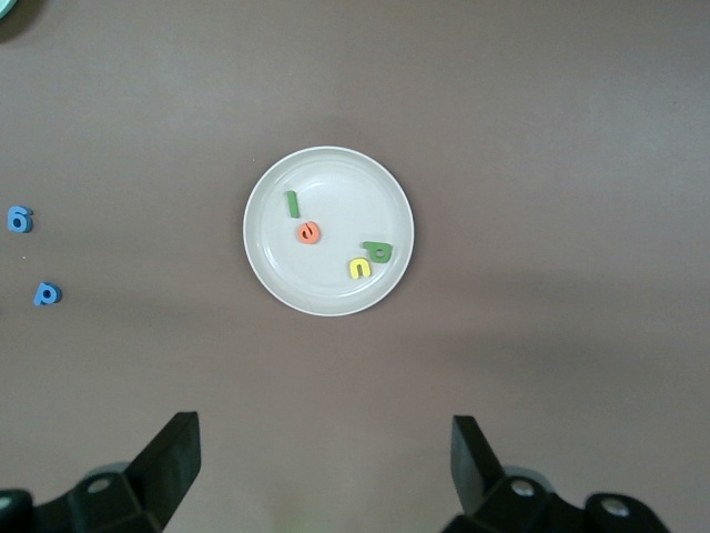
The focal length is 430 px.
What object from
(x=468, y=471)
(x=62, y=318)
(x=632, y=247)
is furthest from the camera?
(x=62, y=318)

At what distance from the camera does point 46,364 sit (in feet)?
1.913

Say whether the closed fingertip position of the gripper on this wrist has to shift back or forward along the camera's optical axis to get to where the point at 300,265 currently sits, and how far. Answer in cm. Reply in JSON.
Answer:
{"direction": "forward", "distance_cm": 36.6}

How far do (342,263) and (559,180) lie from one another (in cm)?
27.4

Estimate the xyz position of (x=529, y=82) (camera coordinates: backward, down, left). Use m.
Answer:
(-0.476, -0.207, -0.192)

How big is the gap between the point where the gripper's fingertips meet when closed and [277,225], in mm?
381

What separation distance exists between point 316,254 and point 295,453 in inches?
11.28

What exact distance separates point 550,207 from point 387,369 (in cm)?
28.4

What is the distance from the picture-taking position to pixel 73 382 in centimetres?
58.8

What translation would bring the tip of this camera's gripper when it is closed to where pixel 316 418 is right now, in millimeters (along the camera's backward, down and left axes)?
(-419, 144, 45)

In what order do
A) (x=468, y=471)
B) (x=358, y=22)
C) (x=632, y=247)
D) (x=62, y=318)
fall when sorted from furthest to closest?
(x=62, y=318)
(x=632, y=247)
(x=358, y=22)
(x=468, y=471)

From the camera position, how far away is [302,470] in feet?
1.978

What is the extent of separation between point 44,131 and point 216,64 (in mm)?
227

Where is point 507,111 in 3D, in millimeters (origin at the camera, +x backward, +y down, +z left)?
(-484, -177, -169)

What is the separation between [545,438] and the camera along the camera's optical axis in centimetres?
57.3

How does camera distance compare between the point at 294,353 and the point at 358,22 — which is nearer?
the point at 358,22

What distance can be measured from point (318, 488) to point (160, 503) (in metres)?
0.548

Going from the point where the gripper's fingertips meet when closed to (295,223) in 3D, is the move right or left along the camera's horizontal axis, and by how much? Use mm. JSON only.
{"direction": "left", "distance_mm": 64}

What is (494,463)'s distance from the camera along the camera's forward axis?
11.6 centimetres

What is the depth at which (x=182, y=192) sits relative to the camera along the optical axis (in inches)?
20.51

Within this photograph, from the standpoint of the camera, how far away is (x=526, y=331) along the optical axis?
541mm

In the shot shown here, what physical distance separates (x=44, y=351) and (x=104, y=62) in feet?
1.264

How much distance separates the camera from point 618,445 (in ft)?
1.873

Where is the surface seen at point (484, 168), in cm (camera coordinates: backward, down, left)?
(-49.9, -11.7, -14.7)

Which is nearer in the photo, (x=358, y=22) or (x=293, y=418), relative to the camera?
(x=358, y=22)

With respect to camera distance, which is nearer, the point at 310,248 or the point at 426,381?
the point at 310,248

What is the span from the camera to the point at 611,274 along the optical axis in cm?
52.0
